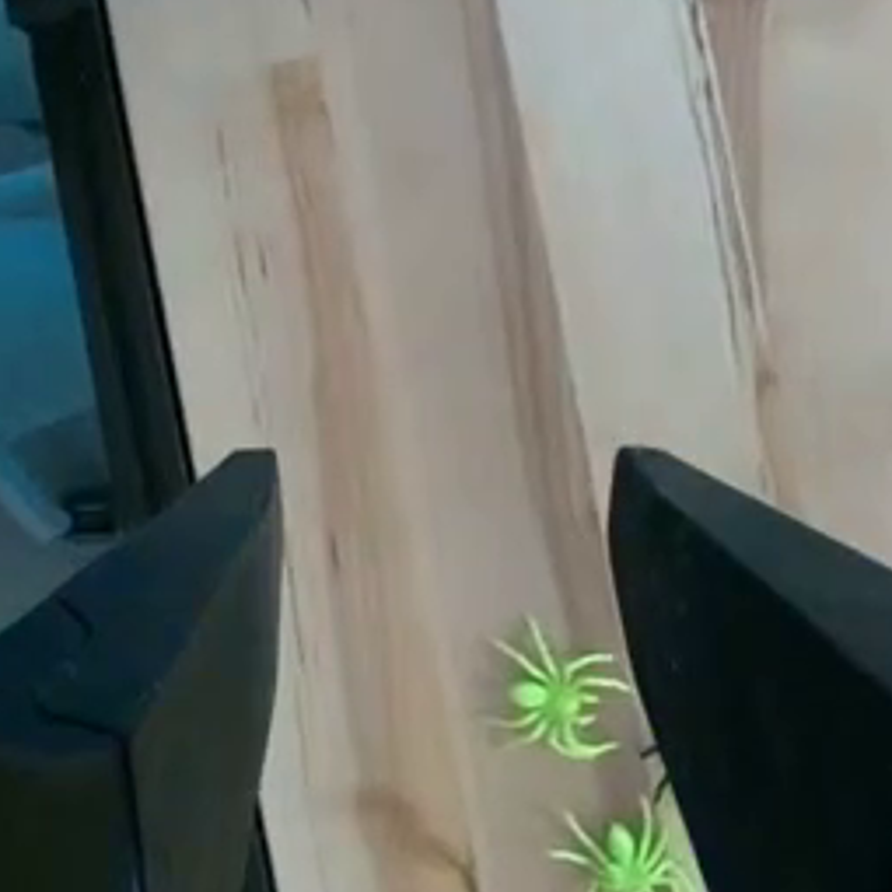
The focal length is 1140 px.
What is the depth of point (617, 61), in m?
0.256
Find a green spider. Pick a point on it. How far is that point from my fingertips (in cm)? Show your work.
Where the fingertips would meet: pixel (463, 492), depth ≈ 10.9 cm
Green spider: pixel (561, 687), depth ≈ 26.2 cm
Forward = object depth − fingertip depth = 26.2 − 10.9 = 15.3 cm
Right of the fingertips ≈ 3.7 cm
Down from the fingertips ≈ 7.1 cm
Total distance = √(forward² + right² + down²) = √(15.3² + 3.7² + 7.1²) = 17.3 cm
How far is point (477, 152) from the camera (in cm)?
26.4
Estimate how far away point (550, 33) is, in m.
0.260
